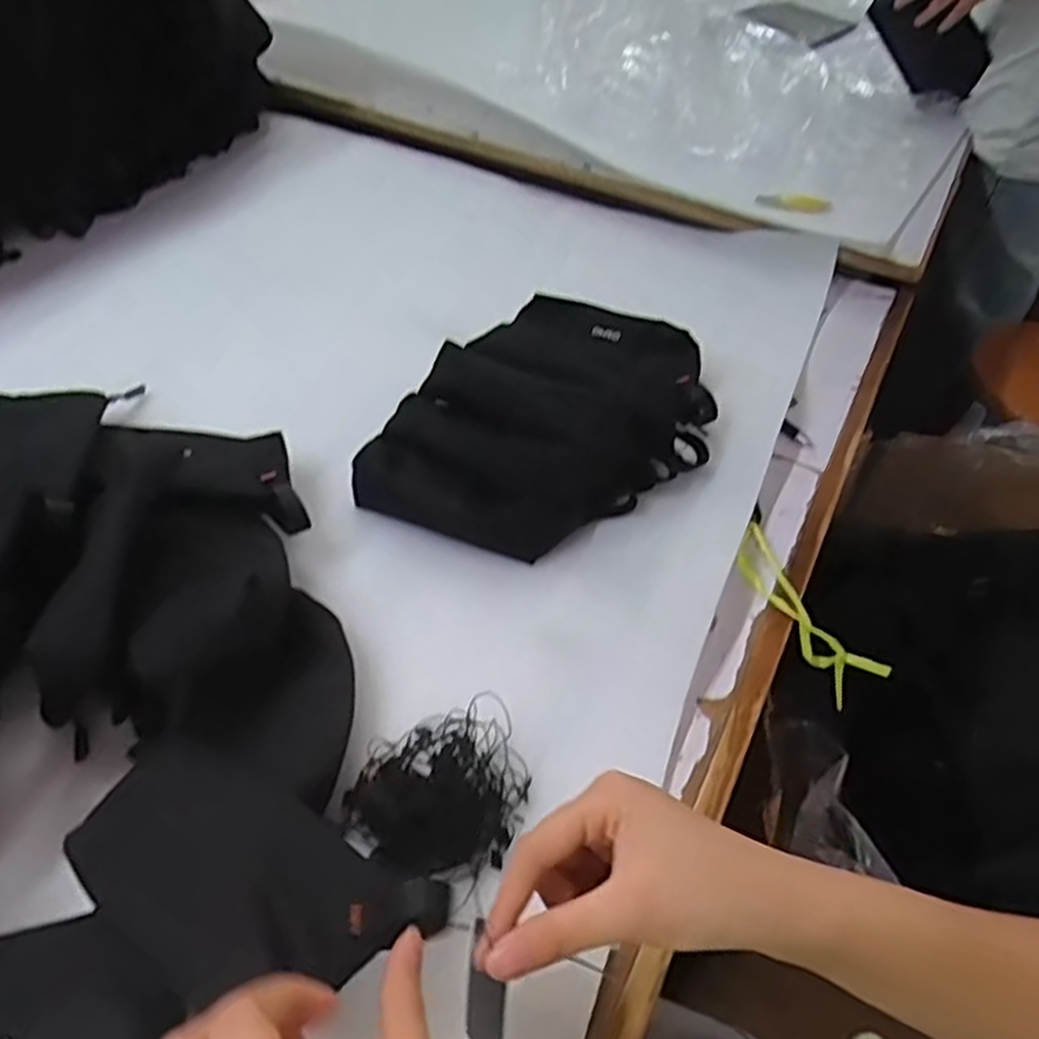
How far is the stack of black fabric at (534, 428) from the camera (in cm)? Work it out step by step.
Edges: (358, 507), (690, 335)
Real span ≈ 30.5 cm
Apparent span = sqrt((690 - 358)^2 + (507 - 335)^2) = 374 px
Focal length ≈ 800 px
Distance = focal length * real span / apparent span = 800 * 30.5 / 374 = 65.2 cm
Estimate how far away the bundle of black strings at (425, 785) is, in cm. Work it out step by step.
Edges: (344, 793), (529, 793)
Real span ≈ 10.7 cm
Apparent span = 529 - 344 = 185 px
Distance = focal length * real span / apparent span = 800 * 10.7 / 185 = 46.3 cm
